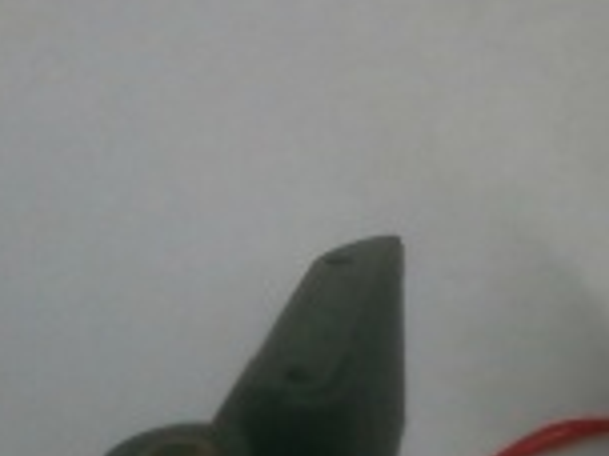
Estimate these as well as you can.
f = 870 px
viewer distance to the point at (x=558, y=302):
13.8 centimetres
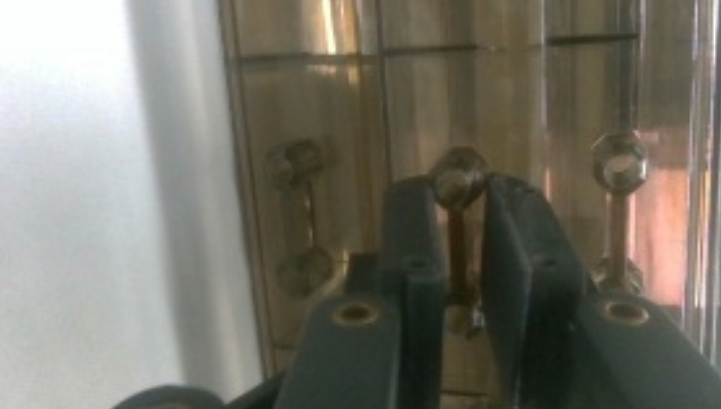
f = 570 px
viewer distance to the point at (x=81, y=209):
10.1 centimetres
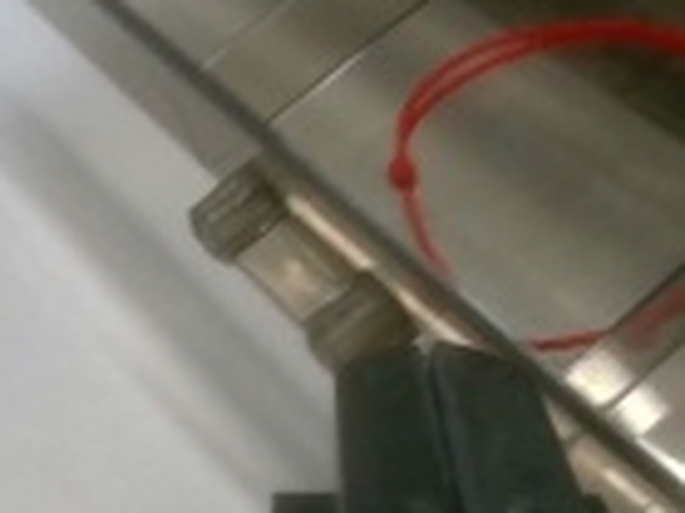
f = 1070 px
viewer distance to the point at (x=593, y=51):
21.7 centimetres
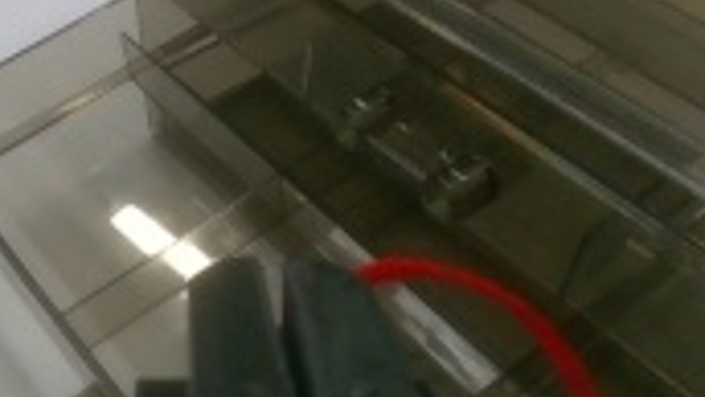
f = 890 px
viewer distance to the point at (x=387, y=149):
17.8 centimetres
